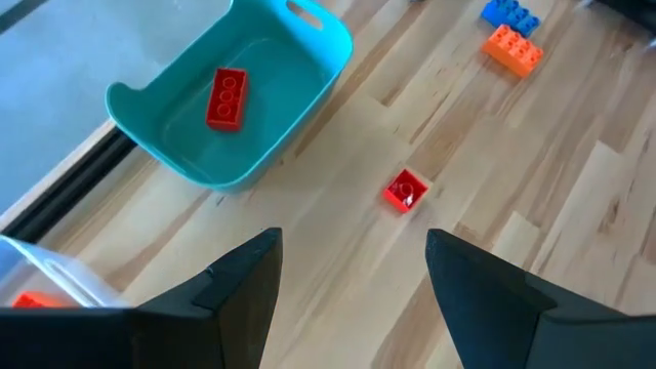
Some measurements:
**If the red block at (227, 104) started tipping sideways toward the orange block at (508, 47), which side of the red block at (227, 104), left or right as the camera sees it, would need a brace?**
Right.

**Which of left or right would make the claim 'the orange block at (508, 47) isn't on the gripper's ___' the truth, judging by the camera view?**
Left.

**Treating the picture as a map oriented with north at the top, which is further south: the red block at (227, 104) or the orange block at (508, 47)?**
The red block.

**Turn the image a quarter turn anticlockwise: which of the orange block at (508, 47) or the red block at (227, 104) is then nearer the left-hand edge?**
The orange block.

